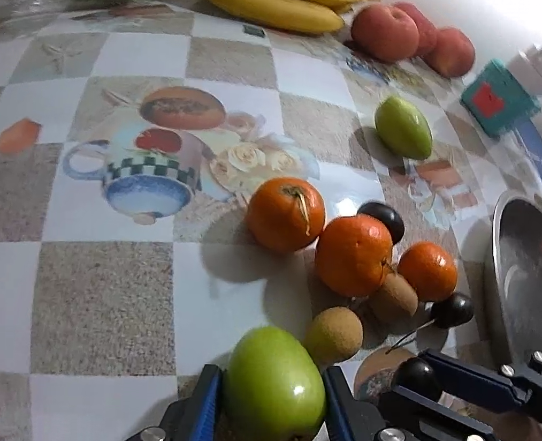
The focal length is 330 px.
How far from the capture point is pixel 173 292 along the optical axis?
140 mm

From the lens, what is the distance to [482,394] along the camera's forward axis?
0.115 meters

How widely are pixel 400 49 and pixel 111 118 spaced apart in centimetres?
29.3

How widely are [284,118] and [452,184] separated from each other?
15.6 centimetres

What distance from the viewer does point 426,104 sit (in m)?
0.313

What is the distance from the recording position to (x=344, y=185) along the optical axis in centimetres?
20.6

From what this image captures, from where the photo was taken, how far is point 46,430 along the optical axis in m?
0.090

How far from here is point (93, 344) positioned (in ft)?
0.383

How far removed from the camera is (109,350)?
118mm

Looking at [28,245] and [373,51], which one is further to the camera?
[373,51]

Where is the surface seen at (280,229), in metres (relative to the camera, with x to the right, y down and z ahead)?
(0.004, 0.004, 0.146)

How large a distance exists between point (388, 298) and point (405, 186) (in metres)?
0.108

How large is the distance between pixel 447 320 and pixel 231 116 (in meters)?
0.181

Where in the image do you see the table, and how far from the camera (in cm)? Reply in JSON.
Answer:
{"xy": [101, 285], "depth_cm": 13.1}

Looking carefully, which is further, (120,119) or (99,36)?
(99,36)

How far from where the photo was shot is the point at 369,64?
0.311 metres

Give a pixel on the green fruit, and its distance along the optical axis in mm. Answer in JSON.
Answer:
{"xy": [273, 389], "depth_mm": 91}

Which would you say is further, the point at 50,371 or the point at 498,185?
the point at 498,185

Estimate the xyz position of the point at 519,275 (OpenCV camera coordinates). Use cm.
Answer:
(23.6, 3.9, 24.4)
